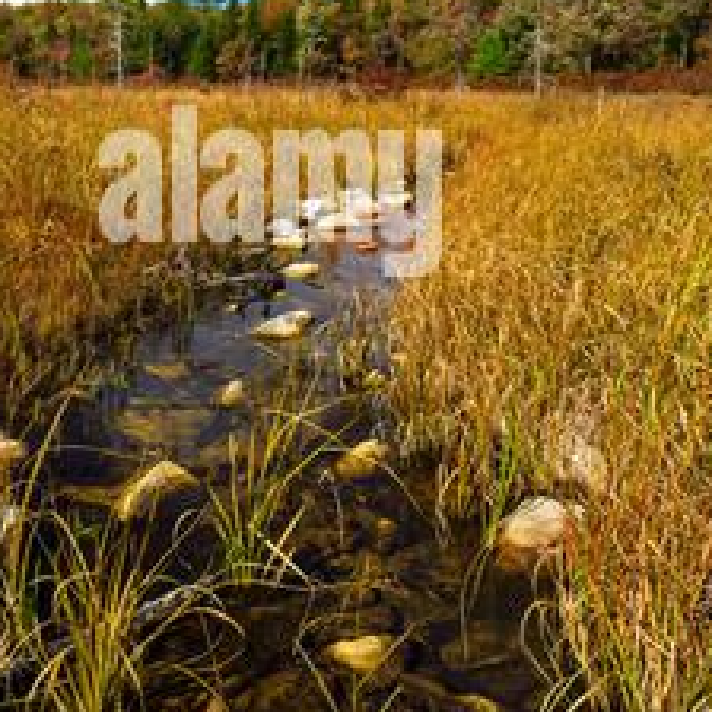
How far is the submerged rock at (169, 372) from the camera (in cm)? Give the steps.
Opposite edges: (145, 373), (188, 367)
Actual size ≈ 20.6 cm
Size in pixels = √((188 - 145)² + (373 - 367)²) = 43 px
Focal length ≈ 880 px
Distance from the camera = focal length · actual size / size in pixels = 880 · 20.6 / 43 = 421.6 cm
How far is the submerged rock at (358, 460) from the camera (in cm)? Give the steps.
Opposite edges: (337, 475), (386, 444)
Actual size ≈ 20.8 cm
Size in pixels = √((386 - 337)² + (475 - 444)²) = 58 px
Distance from the camera = focal length · actual size / size in pixels = 880 · 20.8 / 58 = 315.6 cm
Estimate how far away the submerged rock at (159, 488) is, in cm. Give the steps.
Opposite edges: (113, 509), (188, 469)
Actual size ≈ 28.1 cm
Size in pixels = √((188 - 113)² + (509 - 469)²) = 85 px
Distance from the camera = focal length · actual size / size in pixels = 880 · 28.1 / 85 = 290.9 cm
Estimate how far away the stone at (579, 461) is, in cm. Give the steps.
Opposite edges: (583, 433), (583, 492)
Actual size ≈ 18.7 cm
Size in pixels = 492 - 433 = 59 px
Distance from the camera = focal length · actual size / size in pixels = 880 · 18.7 / 59 = 278.9 cm
